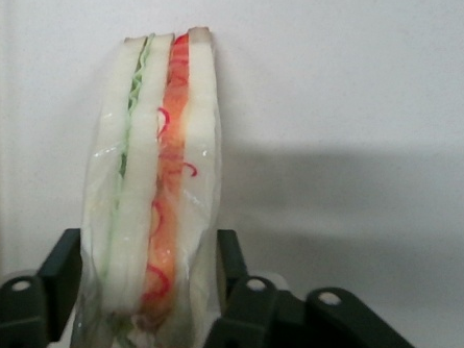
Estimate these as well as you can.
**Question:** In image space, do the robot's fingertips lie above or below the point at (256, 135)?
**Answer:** below

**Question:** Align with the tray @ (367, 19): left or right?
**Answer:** right

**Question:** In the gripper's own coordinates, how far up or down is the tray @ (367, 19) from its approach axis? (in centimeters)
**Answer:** up: 9.5 centimeters

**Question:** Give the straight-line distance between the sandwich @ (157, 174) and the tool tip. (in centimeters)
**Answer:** 3.5 centimeters

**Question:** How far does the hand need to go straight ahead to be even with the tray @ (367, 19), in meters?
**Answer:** 0.059 meters

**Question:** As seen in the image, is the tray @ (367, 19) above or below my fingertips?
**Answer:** above

